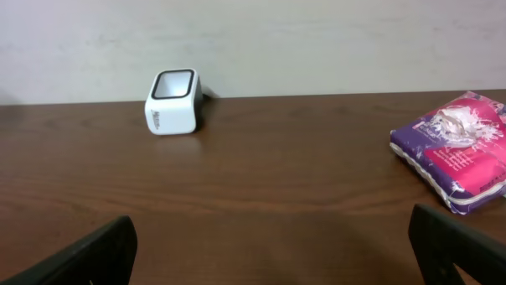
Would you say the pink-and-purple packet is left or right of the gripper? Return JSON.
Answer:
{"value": "right"}
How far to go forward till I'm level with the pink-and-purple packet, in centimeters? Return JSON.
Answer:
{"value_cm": 19.4}
